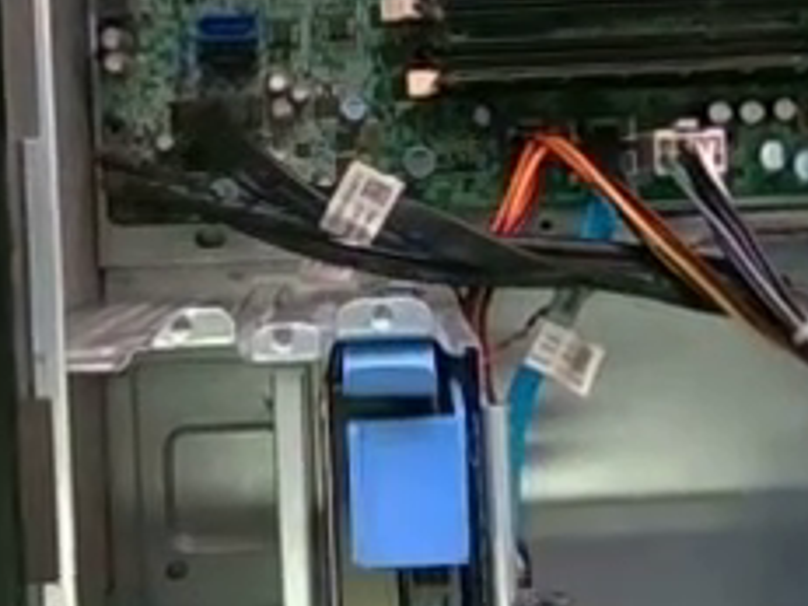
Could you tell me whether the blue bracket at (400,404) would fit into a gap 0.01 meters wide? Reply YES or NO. NO
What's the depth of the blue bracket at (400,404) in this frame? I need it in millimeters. 249 millimeters
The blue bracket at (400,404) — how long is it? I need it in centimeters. 4 centimeters
